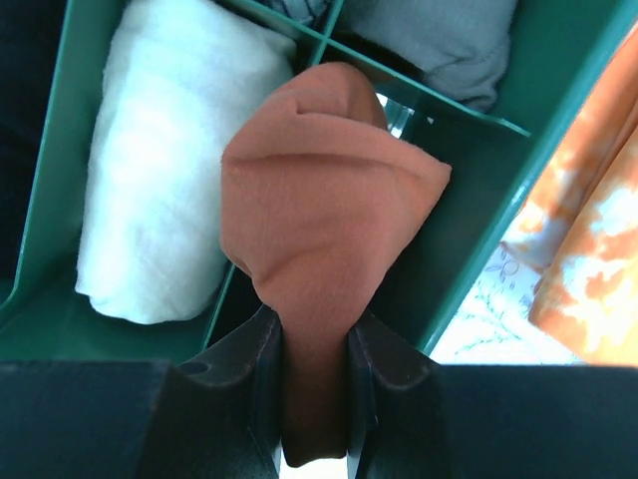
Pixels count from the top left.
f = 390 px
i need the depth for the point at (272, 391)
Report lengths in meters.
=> Around 0.096 m.
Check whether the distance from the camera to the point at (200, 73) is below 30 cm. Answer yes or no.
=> yes
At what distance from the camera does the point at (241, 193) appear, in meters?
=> Maybe 0.107 m.
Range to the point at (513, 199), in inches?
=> Roughly 4.2 in.
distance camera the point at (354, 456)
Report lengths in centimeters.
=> I'd estimate 10.1 cm.
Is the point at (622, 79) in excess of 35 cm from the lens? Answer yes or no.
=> no
